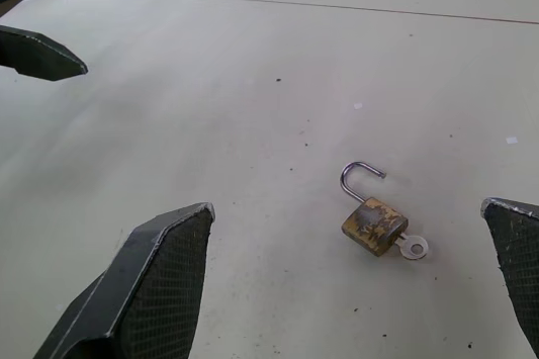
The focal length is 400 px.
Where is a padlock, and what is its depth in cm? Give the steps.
Pixel: (374, 226)
Endpoints: (345, 234), (391, 207)
Size in pixels = sqrt((391 - 345)**2 + (234 - 207)**2) = 53 px
Actual size ~ 2.4 cm
Depth = focal length * actual size / size in pixels = 400 * 2.4 / 53 = 18.1 cm
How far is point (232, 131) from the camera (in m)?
0.262
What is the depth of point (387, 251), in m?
0.179
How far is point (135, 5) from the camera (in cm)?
44.8
